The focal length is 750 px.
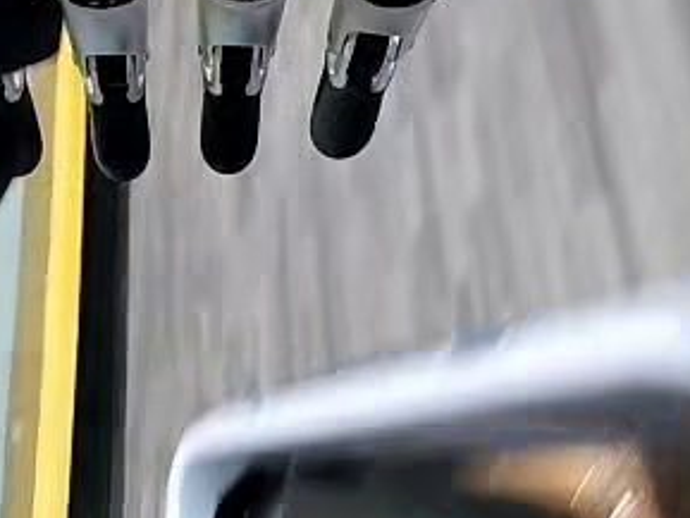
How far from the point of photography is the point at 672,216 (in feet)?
2.142

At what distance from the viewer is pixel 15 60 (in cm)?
6.2

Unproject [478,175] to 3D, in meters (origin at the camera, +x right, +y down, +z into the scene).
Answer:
(0.131, -0.085, 0.819)

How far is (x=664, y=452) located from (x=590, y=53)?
0.466 meters

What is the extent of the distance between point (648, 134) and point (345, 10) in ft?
1.919

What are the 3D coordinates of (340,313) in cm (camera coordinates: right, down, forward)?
(-0.8, 7.0, 98.0)

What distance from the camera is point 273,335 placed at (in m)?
1.109

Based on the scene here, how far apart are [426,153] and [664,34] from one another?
10.72 inches

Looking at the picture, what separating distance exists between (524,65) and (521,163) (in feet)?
0.315

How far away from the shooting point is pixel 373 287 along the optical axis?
93.7 cm

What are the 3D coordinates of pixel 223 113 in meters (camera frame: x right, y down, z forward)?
(-0.029, -0.035, 0.178)

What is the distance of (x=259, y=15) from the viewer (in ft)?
0.486

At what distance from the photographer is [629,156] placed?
27.14 inches

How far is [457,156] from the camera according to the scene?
33.40 inches

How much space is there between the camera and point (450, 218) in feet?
2.774

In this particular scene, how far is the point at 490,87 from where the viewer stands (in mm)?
818
